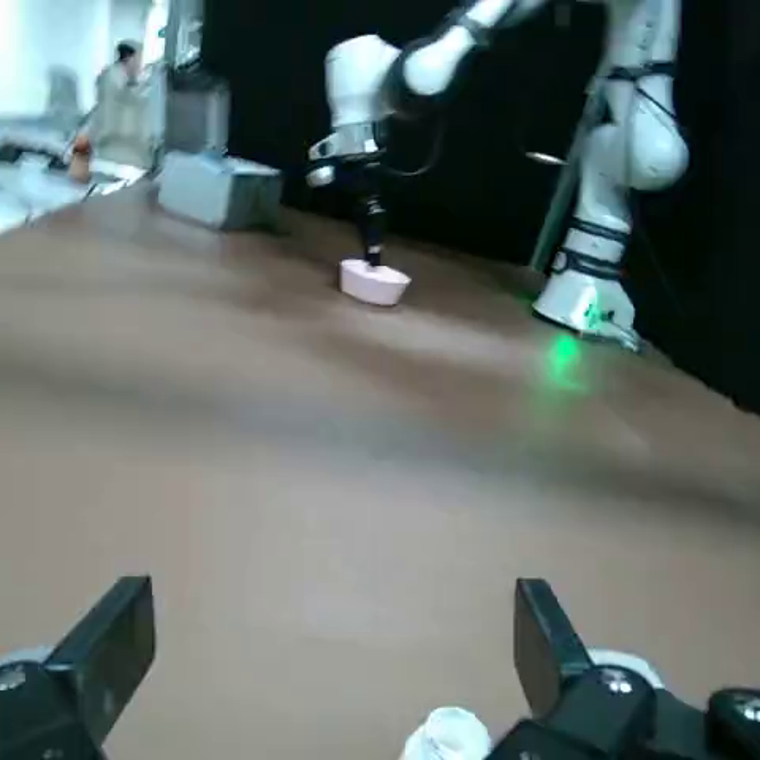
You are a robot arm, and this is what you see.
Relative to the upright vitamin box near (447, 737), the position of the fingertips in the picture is higher.
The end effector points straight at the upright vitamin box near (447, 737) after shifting 1 in right and 4 in down.
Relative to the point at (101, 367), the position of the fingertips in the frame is lower.
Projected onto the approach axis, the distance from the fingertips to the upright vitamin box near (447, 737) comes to 3 in.
